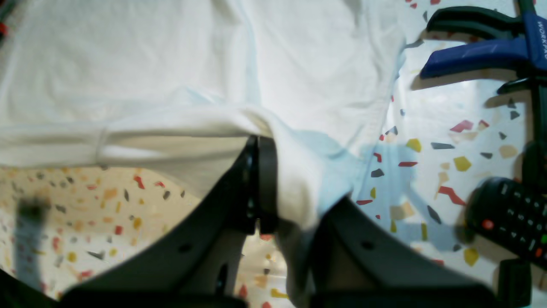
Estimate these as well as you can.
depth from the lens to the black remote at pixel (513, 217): 175 mm
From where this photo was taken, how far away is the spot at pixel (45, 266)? 274 mm
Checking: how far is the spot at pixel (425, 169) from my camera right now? 213 mm
